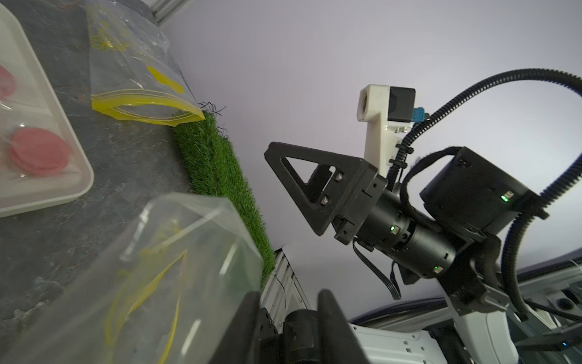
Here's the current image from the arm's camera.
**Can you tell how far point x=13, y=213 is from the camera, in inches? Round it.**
8 in

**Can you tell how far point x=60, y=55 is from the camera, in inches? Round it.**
12 in

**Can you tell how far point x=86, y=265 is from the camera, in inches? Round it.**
9 in

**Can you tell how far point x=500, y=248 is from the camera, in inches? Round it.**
8 in

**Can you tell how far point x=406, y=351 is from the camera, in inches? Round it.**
14 in

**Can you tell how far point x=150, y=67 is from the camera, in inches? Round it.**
14 in

